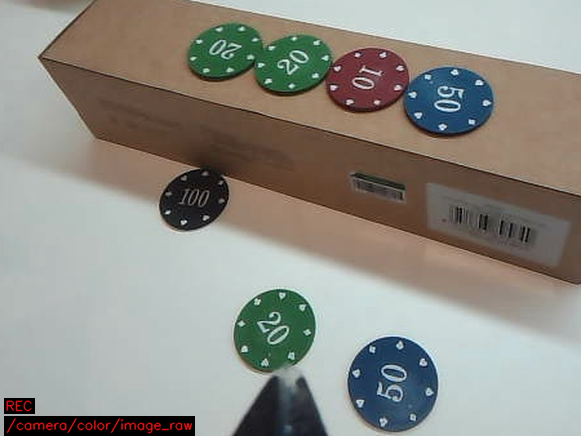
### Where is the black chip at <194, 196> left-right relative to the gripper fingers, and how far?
left by 77 millimetres

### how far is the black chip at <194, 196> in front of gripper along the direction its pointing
200 millimetres

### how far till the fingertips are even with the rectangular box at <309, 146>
170 millimetres

